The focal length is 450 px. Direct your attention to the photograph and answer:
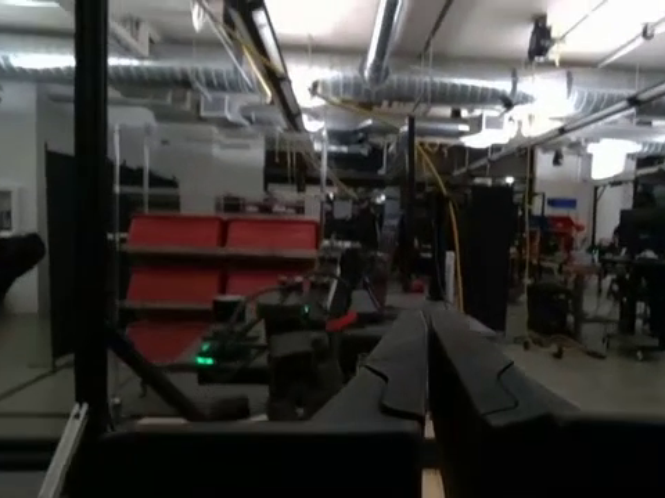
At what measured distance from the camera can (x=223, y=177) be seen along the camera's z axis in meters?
4.640

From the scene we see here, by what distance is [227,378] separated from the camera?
106.4cm

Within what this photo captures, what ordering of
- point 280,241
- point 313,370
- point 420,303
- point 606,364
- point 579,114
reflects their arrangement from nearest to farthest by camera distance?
point 313,370
point 420,303
point 280,241
point 606,364
point 579,114

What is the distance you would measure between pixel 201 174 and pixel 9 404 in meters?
2.462

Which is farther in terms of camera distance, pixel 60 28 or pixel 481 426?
pixel 60 28

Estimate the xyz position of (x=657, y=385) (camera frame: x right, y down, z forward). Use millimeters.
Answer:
(2478, 1045, 3196)

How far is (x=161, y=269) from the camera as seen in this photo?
2722 millimetres

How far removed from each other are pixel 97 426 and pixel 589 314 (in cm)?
495.3

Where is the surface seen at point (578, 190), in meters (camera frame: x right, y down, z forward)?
(2.882, -0.691, 5.030)

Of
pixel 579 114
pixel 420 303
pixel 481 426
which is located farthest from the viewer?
pixel 579 114

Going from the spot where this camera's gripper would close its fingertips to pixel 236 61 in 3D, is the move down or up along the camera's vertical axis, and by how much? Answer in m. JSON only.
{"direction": "up", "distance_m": 1.725}

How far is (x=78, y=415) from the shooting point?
72.1 cm

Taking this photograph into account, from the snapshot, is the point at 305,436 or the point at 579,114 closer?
the point at 305,436

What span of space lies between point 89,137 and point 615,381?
12.653 feet

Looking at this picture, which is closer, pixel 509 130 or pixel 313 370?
pixel 313 370

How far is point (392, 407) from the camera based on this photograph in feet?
0.197

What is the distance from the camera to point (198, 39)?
431.3cm

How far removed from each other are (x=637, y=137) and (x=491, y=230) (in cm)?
296.2

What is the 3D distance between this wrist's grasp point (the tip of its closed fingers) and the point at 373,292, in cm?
126.8

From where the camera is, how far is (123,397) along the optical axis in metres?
2.779

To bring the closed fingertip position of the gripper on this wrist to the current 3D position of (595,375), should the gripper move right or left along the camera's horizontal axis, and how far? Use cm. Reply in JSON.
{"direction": "right", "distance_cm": 208.4}

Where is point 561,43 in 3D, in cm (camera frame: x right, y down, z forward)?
(210.0, -188.8, 393.7)

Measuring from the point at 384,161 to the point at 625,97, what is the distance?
2495 mm

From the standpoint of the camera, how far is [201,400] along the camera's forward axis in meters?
1.037

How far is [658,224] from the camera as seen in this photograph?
3.916 metres

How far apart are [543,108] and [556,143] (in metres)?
0.773

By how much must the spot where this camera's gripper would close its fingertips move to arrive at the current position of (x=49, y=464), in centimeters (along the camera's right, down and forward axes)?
(-46.4, 32.0, 63.6)
